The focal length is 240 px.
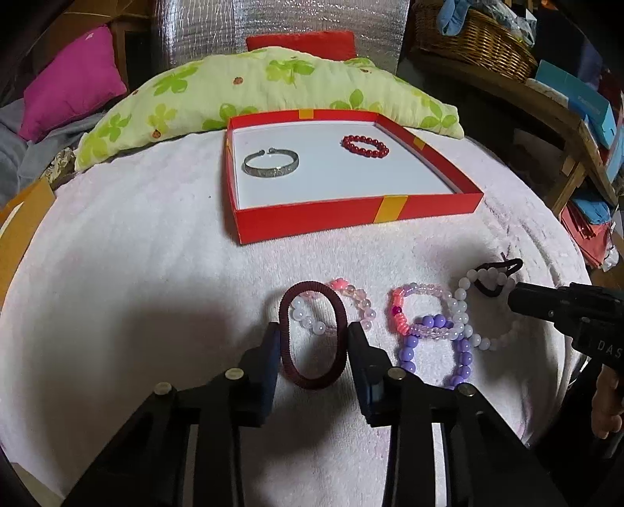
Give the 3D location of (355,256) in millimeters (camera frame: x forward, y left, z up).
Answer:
(177, -33, 9)

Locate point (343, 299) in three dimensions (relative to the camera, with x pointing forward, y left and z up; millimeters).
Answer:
(154, -21, -20)

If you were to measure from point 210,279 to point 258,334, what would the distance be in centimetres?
5.5

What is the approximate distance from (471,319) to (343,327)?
10.7 centimetres

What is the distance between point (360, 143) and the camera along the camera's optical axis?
0.988 ft

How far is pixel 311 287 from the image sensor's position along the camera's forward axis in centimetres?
13.0

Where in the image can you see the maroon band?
[313,335]

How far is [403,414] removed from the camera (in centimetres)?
5.8

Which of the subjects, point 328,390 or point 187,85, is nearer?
point 328,390

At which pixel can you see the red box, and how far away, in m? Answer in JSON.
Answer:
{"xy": [351, 218], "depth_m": 0.187}

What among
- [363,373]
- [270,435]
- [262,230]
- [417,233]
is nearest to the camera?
[363,373]

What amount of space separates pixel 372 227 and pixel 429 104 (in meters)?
0.440

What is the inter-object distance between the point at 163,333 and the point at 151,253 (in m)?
0.075

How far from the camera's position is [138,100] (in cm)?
28.8

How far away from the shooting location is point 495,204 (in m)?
0.268

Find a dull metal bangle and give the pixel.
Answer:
(271, 164)

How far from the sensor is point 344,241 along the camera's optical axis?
0.185m

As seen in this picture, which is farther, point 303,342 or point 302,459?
point 303,342

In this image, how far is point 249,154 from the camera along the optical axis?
26.4cm

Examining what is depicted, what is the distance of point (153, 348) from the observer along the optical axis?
121 millimetres
